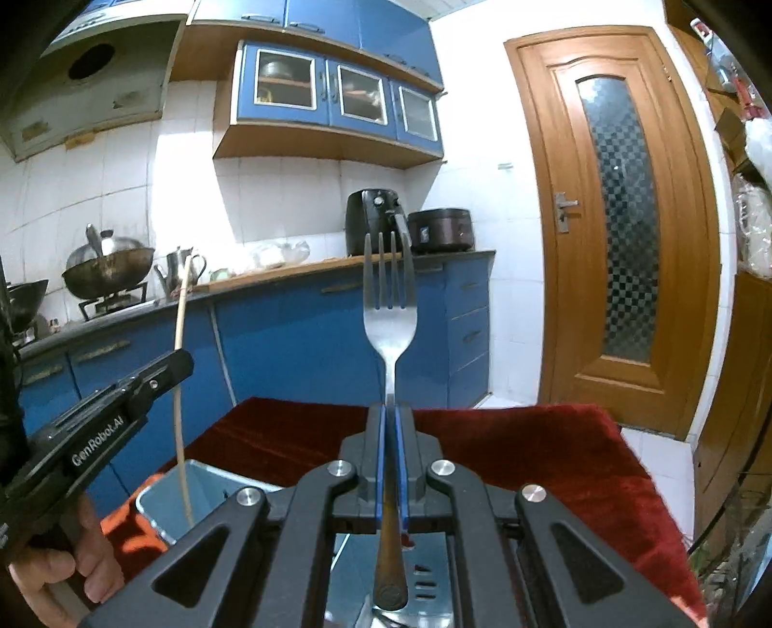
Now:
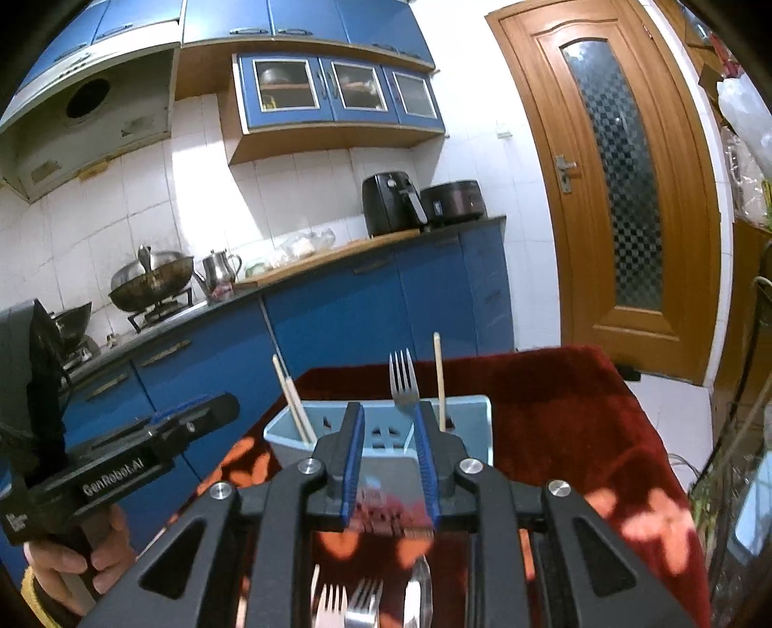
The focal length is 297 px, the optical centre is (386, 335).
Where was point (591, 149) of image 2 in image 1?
[594, 189]
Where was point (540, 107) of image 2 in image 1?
[547, 141]
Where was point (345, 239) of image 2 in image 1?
[321, 256]
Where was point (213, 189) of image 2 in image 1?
[193, 181]
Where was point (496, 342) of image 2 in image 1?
[469, 385]
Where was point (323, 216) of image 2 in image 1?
[303, 228]
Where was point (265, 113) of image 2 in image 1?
[258, 106]
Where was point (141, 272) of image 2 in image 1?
[94, 255]
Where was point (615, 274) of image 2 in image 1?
[606, 322]
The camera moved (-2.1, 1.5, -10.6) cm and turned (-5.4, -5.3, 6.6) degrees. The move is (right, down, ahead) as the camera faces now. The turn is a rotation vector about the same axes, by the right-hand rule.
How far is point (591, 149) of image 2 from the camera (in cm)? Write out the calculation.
In image 1: (594, 189)
Lens distortion: too large to triangulate
Depth ≈ 87.0 cm
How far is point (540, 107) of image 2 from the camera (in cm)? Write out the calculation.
In image 1: (547, 141)
Lens distortion: too large to triangulate
Depth ≈ 92.7 cm
